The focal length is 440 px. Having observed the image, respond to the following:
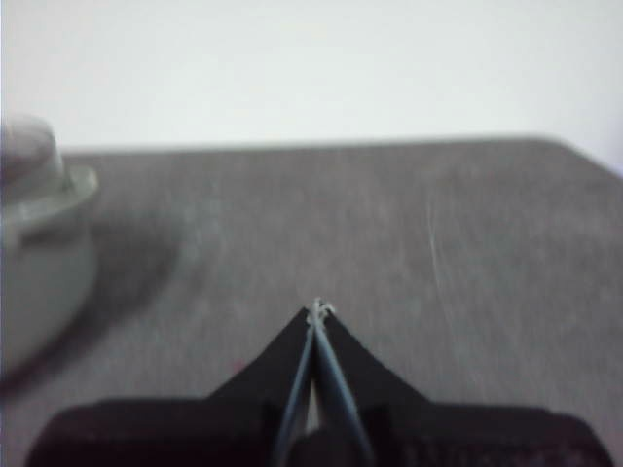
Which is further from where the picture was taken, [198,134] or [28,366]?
[198,134]

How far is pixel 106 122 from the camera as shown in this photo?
73.3 centimetres

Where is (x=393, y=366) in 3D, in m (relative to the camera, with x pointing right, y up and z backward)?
(0.051, -0.091, -0.298)

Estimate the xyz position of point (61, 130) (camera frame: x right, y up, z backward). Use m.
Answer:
(-0.431, 0.170, -0.739)

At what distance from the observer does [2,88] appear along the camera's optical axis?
703mm

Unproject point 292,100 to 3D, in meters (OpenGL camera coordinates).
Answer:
(-0.044, 0.216, -0.721)

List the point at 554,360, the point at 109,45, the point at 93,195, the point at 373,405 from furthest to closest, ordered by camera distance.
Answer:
the point at 109,45, the point at 554,360, the point at 93,195, the point at 373,405

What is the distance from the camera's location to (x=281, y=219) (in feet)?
1.64

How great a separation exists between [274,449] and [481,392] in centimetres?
24.7

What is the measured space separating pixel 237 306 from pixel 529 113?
617 mm

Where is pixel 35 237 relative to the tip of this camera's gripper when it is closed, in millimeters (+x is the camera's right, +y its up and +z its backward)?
(-168, 22, -128)

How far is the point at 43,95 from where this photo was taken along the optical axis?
710mm

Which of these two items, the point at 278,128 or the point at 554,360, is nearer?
the point at 554,360

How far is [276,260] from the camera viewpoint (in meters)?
0.42

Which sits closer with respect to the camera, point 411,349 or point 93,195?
point 93,195

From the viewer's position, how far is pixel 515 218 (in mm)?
486

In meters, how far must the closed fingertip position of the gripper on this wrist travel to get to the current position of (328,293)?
0.24

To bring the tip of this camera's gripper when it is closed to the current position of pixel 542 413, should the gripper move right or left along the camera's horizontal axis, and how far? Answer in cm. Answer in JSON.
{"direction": "right", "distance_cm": 3.0}

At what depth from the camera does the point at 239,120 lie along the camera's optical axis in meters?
0.73

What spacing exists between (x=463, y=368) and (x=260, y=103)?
557 millimetres

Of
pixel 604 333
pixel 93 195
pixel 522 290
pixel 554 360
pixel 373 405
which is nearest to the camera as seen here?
pixel 373 405

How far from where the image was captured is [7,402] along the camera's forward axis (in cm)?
27.4

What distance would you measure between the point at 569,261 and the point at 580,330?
102 millimetres

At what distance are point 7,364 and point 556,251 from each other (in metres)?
0.45

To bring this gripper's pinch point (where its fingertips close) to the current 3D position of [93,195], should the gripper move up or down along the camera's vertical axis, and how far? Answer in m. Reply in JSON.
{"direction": "up", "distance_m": 0.049}

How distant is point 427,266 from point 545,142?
46.2 cm

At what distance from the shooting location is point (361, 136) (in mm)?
751
